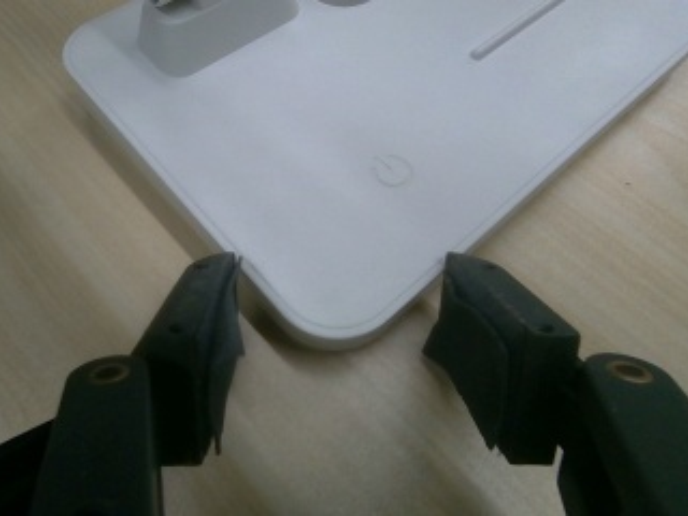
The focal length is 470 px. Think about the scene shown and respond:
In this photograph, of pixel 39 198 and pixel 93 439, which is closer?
pixel 93 439

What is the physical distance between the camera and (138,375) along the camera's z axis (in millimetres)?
61

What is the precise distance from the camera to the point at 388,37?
0.152 meters

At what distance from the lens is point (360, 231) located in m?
0.101

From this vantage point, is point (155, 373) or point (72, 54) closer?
point (155, 373)

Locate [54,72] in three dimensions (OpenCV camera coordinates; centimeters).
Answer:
(-9.6, -6.2, 14.6)

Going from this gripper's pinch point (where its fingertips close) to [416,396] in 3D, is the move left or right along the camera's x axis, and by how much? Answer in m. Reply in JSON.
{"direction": "right", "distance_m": 0.018}

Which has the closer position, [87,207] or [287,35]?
[87,207]

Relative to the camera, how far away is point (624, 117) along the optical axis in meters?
0.152

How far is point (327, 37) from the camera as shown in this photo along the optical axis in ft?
0.490

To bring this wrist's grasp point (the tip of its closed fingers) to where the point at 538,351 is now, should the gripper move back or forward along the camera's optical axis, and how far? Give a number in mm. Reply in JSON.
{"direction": "back", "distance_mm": 43}

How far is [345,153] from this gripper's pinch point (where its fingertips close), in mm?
32

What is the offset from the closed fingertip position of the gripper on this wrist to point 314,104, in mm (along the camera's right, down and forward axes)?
(-6, -48, 12)

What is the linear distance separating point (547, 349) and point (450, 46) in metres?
0.116

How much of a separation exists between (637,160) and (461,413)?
95 mm

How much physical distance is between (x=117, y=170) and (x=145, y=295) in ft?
0.137

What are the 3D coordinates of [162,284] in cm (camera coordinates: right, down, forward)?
(-4.6, 0.7, 11.4)

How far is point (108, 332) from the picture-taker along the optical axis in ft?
0.351

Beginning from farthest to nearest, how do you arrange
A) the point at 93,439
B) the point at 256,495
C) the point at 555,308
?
the point at 555,308 > the point at 256,495 > the point at 93,439

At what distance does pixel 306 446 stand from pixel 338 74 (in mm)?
99

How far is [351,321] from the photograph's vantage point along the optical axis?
0.349 ft

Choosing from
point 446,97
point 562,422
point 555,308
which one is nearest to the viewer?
point 562,422

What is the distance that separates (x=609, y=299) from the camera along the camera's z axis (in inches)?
4.79

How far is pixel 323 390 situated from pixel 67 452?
0.204 feet

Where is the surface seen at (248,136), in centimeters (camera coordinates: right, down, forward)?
(-2.4, -3.0, 11.5)

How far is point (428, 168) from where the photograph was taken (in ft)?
0.371
